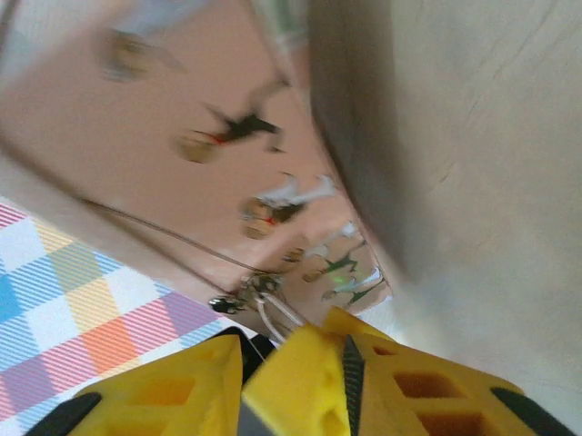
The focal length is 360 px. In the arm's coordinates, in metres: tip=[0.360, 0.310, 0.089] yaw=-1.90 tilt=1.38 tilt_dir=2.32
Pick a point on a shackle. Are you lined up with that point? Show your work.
Shackle: pixel (274, 313)
Where the gripper would land if lowered vertically: (548, 240)
Offset right in the image ≈ 0.003 m
Offset up in the image ≈ -0.088 m
Image right, in the arm's axes = (cos(yaw), sin(yaw)) = (cos(-1.90), sin(-1.90)) = (-0.323, -0.946)
Image up, in the arm's axes = (-sin(yaw), cos(yaw)) = (0.946, -0.323)
Move = offset right * image right + offset up * image up = 0.003 * (-0.323, -0.946) + (-0.088) * (0.946, -0.323) = (-0.084, 0.026) m
Goal = tip + move = (0.360, 0.310) + (-0.084, 0.026) = (0.276, 0.336) m
Length of the move = sqrt((-0.084)^2 + 0.026^2) = 0.088 m
Lined up (within 0.02 m)? 0.088 >= 0.02, so no
